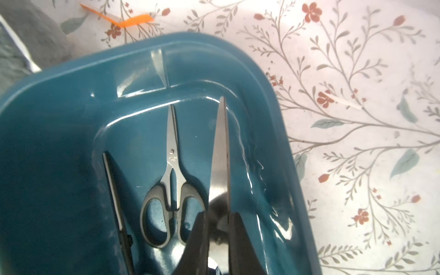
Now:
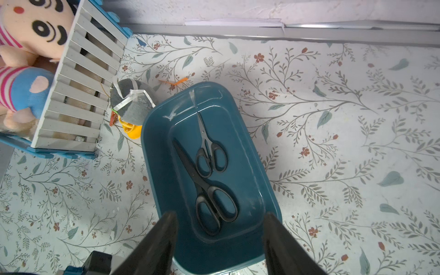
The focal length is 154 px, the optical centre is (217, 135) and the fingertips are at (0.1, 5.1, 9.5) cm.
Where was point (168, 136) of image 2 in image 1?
[96, 143]
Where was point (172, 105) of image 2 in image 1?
[112, 74]
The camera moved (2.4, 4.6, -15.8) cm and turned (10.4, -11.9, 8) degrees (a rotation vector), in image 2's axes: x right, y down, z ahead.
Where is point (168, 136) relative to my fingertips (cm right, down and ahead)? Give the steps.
Match in image 1: (96, 143)
Lens distortion: small
Corrected for the turn = (96, 143) rotated by (-10.4, 11.9, -8) degrees = (142, 182)
Parallax in y = 182 - 136 = 46 px
Pixels from centre = 182 - 135 = 47 px
Depth = (focal length × move down - pixels from centre × move ahead) / parallax = (154 × 4.6 - 47 × (-15.8)) / 46 = (708.4 - (-742.6)) / 46 = 1451 / 46 = 31.5 cm
Right of the camera = (x - centre x) × depth / focal length = (168 - 217) × 31.5 / 154 = -10.0 cm
Down from the camera = (y - centre y) × depth / focal length = (136 - 135) × 31.5 / 154 = 0.2 cm
From the fingertips = (right, down, depth) - fingertips = (-10.0, 0.2, 31.5) - (0.1, 5.1, 9.5) = (-10.1, -4.9, 22.0) cm
Between the fingers? no
